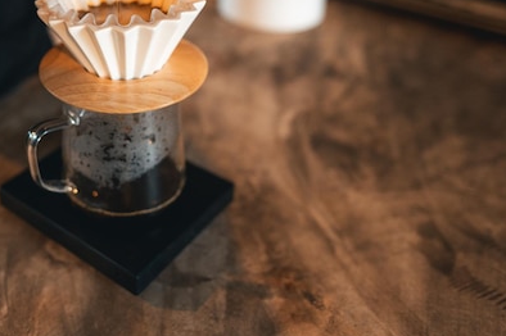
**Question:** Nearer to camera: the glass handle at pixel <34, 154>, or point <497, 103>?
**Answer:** glass handle at pixel <34, 154>

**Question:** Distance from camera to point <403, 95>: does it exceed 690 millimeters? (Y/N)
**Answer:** Y

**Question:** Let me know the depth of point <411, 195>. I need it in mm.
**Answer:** 694

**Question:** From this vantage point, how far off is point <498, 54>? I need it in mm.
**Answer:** 955

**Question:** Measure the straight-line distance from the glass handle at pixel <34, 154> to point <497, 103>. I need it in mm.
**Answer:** 528

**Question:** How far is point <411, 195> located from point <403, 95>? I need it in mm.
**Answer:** 191

